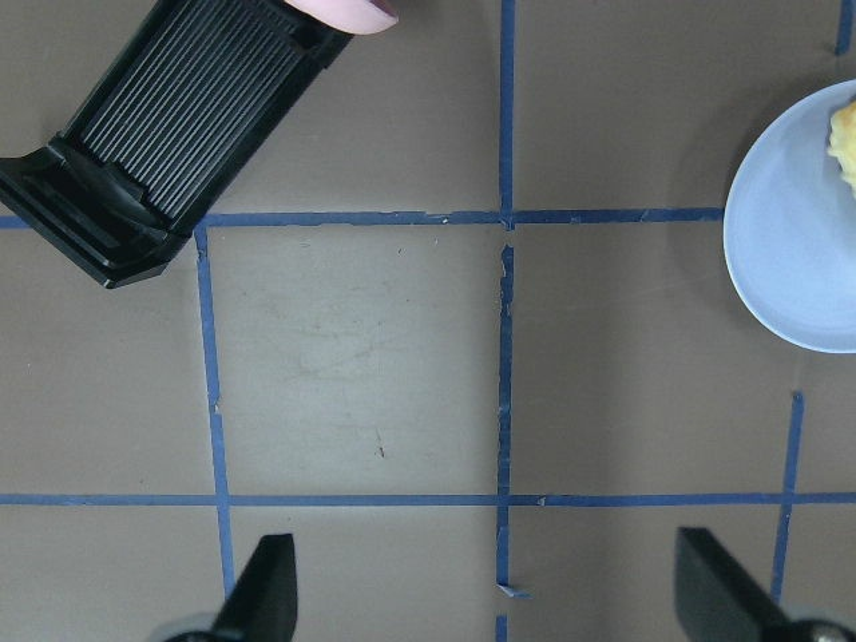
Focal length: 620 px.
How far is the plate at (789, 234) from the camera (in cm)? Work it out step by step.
Actual span ≈ 17.0 cm
Edge pixels: (789, 109), (789, 340)
Span in the image = 340 - 109 = 231 px
Distance = focal length × actual span / span in the image = 620 × 17.0 / 231 = 45.6 cm
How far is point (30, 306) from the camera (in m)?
0.501
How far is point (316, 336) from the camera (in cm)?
50.4
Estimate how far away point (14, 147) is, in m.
0.474
